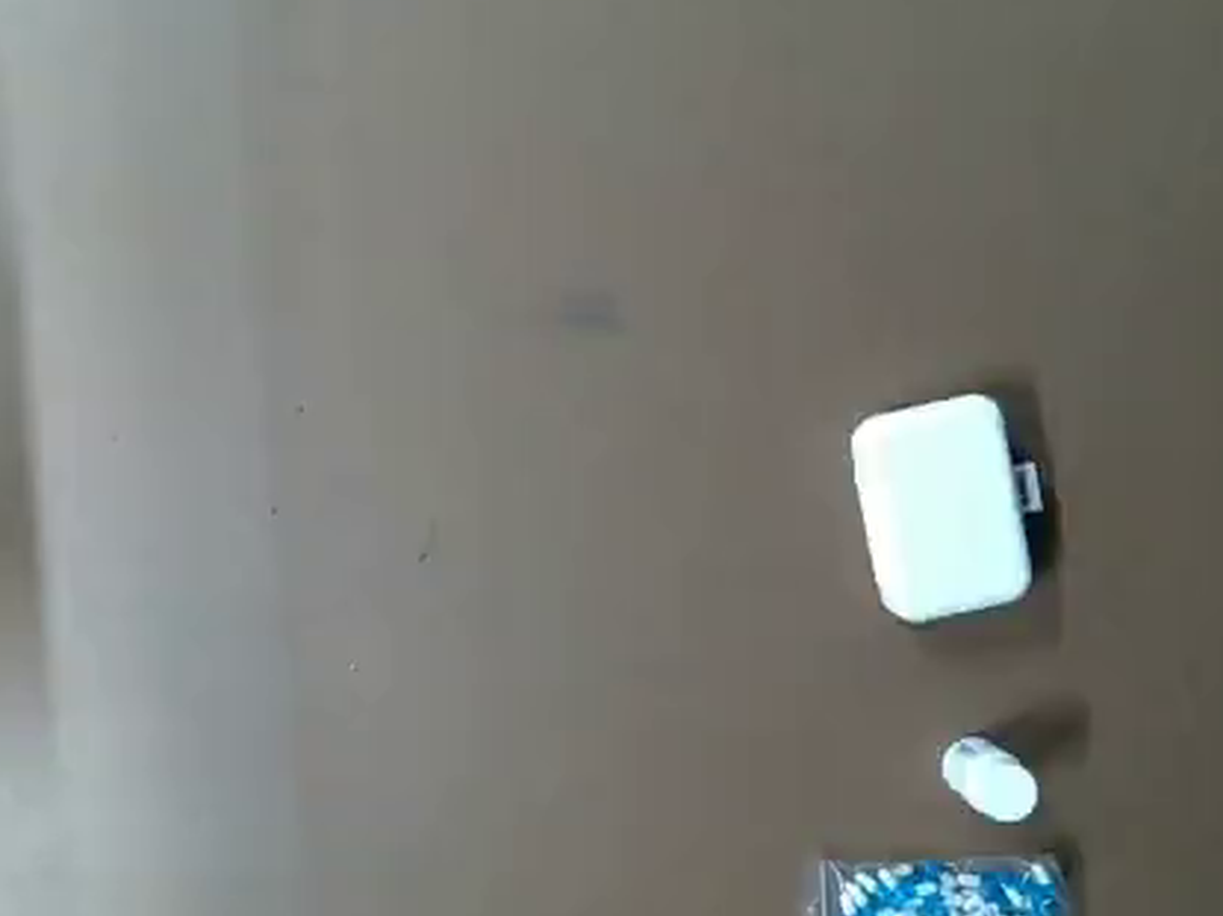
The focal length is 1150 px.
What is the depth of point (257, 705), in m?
0.63
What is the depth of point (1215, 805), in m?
0.62
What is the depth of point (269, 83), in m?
0.60
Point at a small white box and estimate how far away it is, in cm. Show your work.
Location: (935, 484)
Edges: (920, 408), (964, 612)
Apparent size = √((964 - 920)² + (612 - 408)²) = 209 px
Physical size ≈ 10.7 cm
Distance = focal length × physical size / apparent size = 1150 × 10.7 / 209 = 58.9 cm
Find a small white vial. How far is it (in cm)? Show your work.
Location: (982, 773)
Edges: (950, 745), (1031, 814)
Apparent size = √((1031 - 950)² + (814 - 745)²) = 106 px
Physical size ≈ 5.6 cm
Distance = focal length × physical size / apparent size = 1150 × 5.6 / 106 = 60.8 cm
